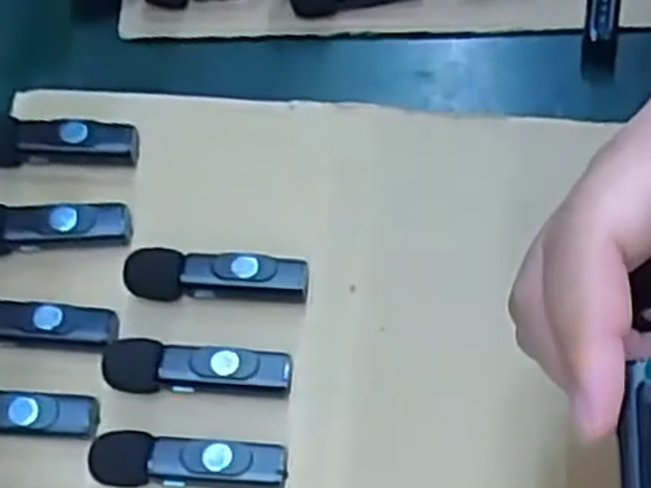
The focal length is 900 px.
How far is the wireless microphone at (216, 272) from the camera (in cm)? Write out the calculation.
Edges: (122, 275), (308, 275)
Real span parallel to the image plane ≈ 6.9 cm
Span in pixels = 308 − 122 = 186 px
Depth = focal length × real span / span in pixels = 900 × 6.9 / 186 = 33.4 cm
